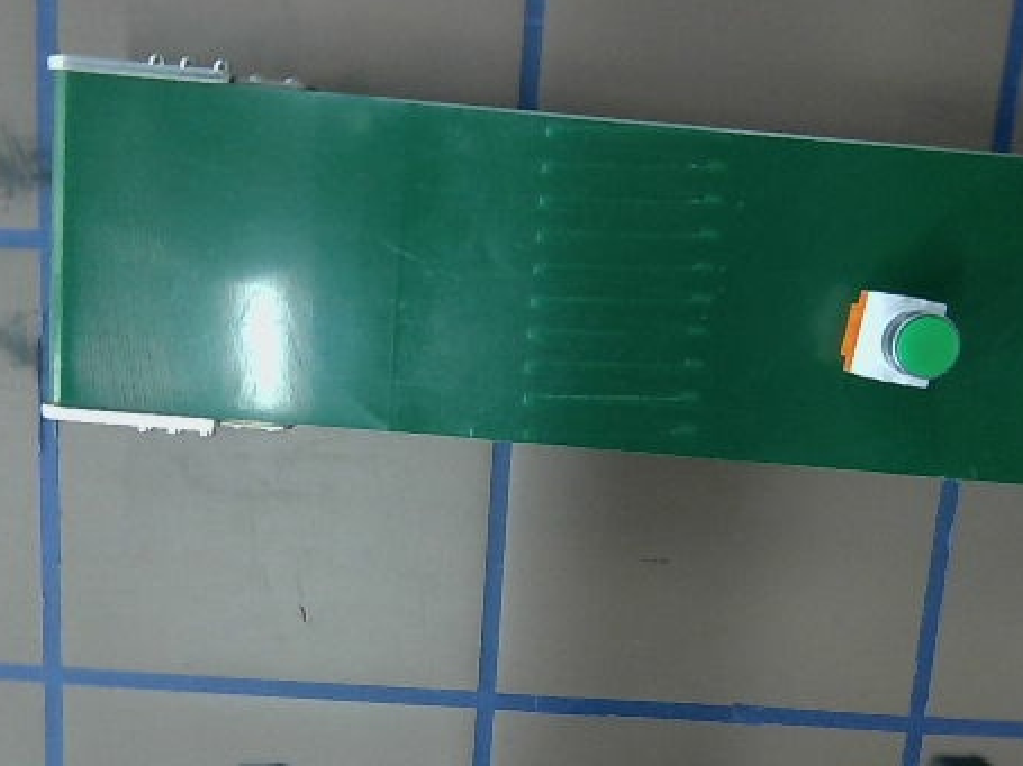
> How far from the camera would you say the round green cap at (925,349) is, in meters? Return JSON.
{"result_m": 0.426}
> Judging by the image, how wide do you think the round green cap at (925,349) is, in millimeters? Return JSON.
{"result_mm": 26}
